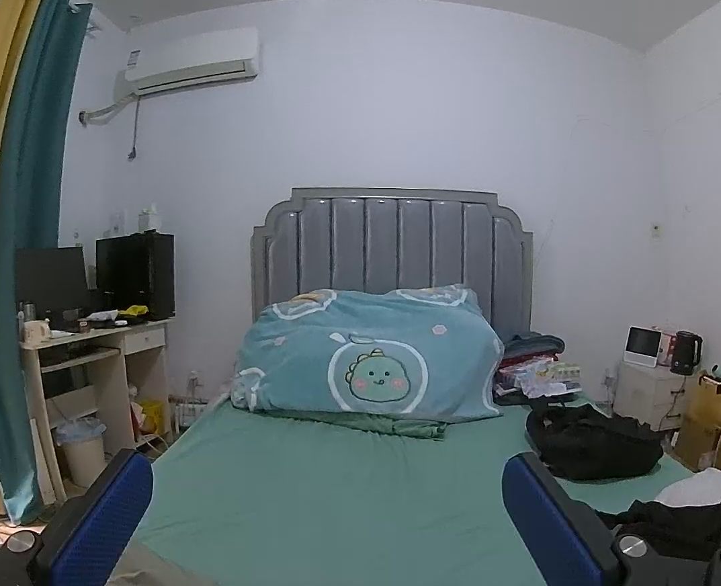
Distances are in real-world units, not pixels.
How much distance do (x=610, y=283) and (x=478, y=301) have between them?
0.844 meters

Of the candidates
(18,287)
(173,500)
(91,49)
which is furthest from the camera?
(91,49)

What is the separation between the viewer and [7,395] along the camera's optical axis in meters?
1.091

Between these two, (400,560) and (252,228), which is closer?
(400,560)

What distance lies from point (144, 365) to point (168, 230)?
0.736 meters

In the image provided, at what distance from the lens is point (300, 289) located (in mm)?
2057

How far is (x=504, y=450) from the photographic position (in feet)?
3.433

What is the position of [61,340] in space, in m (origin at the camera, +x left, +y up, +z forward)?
(1.141, -0.153, 1.285)

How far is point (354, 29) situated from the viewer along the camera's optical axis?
2012 millimetres

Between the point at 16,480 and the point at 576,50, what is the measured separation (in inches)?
141.40

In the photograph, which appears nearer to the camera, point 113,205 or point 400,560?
point 400,560

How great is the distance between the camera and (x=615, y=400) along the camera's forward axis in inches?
79.27

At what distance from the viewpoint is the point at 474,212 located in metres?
1.988

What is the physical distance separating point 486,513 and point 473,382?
616 mm

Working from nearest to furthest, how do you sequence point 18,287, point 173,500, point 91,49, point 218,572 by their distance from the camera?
1. point 218,572
2. point 173,500
3. point 18,287
4. point 91,49

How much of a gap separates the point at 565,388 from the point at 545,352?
29.9 cm

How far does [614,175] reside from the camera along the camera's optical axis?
202.1 cm

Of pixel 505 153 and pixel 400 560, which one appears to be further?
pixel 505 153

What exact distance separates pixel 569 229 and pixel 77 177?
2701 millimetres

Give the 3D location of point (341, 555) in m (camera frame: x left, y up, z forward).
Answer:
(0.028, -0.449, 0.613)

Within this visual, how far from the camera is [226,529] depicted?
66.2cm

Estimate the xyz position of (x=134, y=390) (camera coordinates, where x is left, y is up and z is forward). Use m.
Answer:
(1.187, -0.495, 1.914)

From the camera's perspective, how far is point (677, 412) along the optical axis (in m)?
1.661
